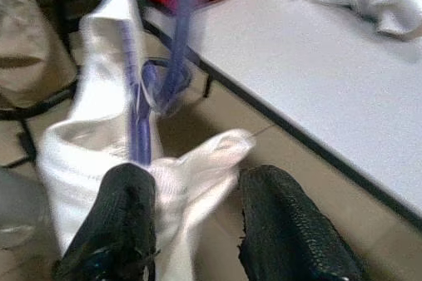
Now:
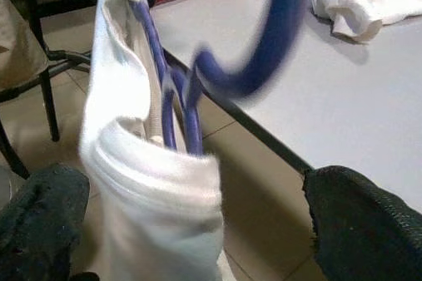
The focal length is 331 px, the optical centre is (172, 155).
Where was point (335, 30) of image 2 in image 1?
[381, 28]
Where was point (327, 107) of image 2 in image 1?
[381, 110]
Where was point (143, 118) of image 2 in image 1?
moved
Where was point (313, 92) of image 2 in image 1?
[363, 95]
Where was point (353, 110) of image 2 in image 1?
[410, 113]
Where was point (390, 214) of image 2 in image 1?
on the gripper
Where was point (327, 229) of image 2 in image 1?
on the gripper
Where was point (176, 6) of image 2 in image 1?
[208, 11]
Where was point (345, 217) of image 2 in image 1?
on the gripper
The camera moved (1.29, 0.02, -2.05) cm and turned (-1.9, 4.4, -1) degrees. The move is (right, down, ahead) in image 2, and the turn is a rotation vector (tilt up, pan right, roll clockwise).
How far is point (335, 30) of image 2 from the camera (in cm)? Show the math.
In image 1: (381, 28)
Lens distortion: too large to triangulate
Estimated depth ≈ 45.8 cm
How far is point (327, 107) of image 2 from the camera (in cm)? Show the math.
In image 1: (381, 110)
Lens distortion: small
Without the rotation = (381, 110) rotated by (1.9, -4.4, 1) degrees = (349, 104)
Parallax in x = 349 - 327 = 22 px
Pixels from centre = 349 - 172 = 177 px
Depth = (focal length × move right - pixels from centre × move ahead) / parallax = (331 × 1.29 - 177 × (-2.05)) / 22 = (426.99 - (-362.85)) / 22 = 789.84 / 22 = 35.9 cm
